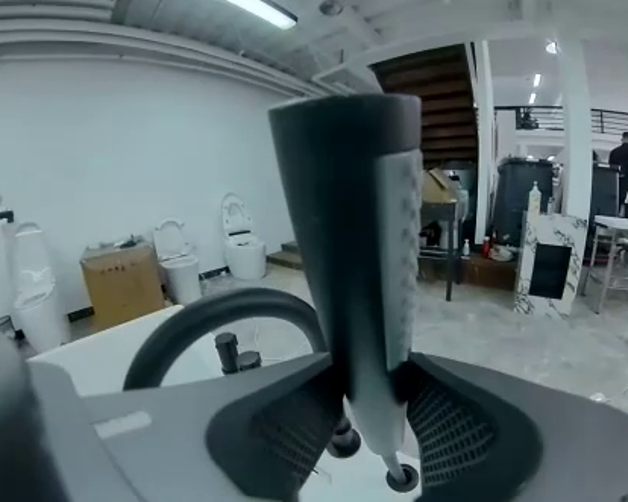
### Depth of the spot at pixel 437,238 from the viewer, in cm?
239.2 centimeters

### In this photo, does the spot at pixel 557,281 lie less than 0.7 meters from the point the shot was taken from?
no

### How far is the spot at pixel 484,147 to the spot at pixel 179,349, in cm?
279.2 centimeters

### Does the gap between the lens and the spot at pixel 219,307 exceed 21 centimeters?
no

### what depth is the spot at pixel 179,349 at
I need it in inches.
5.9 inches

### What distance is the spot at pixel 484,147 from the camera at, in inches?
73.2 inches

